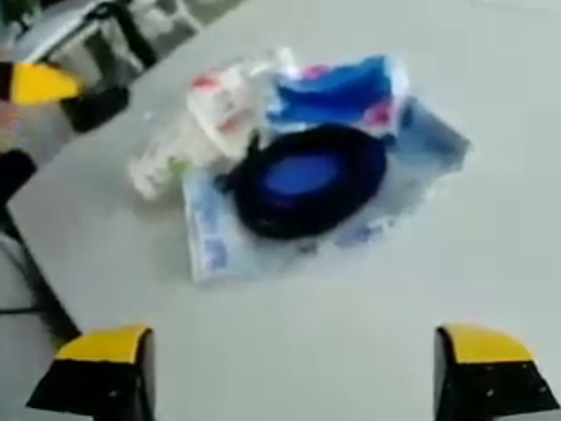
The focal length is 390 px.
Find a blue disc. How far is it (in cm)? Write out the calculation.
Location: (296, 176)
Edges: (265, 176), (338, 176)
Size in pixels = 338 - 265 = 73 px
Real size ~ 5.7 cm
Depth = focal length * real size / size in pixels = 390 * 5.7 / 73 = 30.5 cm
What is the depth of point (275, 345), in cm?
21.1
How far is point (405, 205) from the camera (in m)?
0.246
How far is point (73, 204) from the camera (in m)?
0.392
